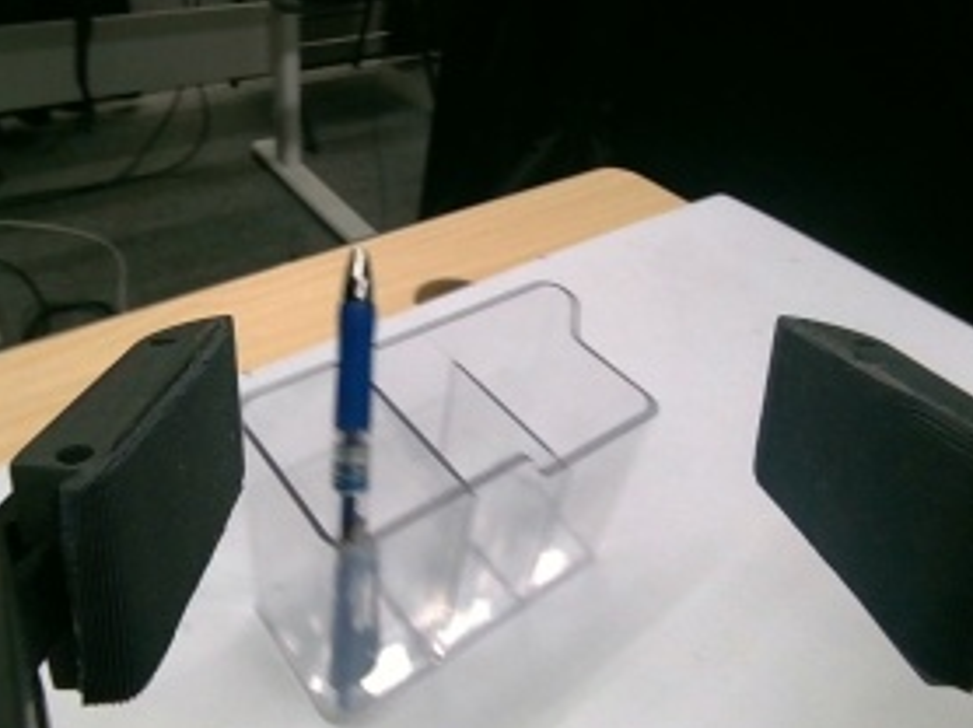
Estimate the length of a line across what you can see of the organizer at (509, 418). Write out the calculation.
True span: about 14.4 cm
Edges: (256, 582), (613, 368)
Apparent span = sqrt((613 - 256)^2 + (582 - 368)^2) = 416 px
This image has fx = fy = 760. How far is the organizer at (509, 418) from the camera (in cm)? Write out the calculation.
Depth = focal length * true span / apparent span = 760 * 14.4 / 416 = 26.3 cm
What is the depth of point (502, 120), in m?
1.360
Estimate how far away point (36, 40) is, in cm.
131.4
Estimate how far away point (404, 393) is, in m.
0.257
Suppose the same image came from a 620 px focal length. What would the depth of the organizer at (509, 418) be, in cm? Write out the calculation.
Depth = focal length * true span / apparent span = 620 * 14.4 / 416 = 21.5 cm
